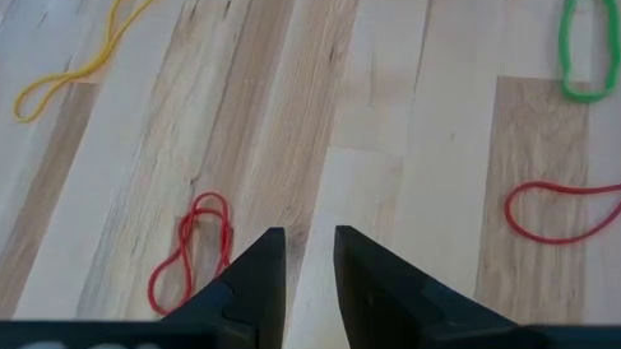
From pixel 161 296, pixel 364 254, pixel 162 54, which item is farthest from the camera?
pixel 162 54

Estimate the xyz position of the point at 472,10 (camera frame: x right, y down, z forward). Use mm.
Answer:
(99, -101, 262)

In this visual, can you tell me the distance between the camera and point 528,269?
210 mm

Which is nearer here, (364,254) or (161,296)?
(364,254)

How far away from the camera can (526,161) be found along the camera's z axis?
22.8 cm

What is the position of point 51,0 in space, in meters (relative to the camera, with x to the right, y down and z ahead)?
(-0.222, -0.150, 0.334)

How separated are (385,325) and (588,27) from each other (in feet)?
0.825

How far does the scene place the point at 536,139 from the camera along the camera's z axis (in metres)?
0.230

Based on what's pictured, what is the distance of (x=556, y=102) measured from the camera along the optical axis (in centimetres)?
23.5

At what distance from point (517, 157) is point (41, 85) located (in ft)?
1.097

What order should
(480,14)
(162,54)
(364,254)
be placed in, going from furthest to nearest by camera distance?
(162,54) → (480,14) → (364,254)

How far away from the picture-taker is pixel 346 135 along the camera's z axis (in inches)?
9.81

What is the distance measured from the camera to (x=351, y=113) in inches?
9.98

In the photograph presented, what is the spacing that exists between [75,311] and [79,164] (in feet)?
0.324

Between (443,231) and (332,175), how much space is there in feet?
0.220

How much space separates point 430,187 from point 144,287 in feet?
0.573

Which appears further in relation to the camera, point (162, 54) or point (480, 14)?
point (162, 54)

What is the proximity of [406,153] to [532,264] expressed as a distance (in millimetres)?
83

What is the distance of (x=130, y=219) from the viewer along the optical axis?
255 millimetres

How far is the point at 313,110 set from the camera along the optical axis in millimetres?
258

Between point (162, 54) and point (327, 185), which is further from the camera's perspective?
point (162, 54)

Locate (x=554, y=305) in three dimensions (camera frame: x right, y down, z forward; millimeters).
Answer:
(114, 62, 204)

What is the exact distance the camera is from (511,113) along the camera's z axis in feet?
0.778
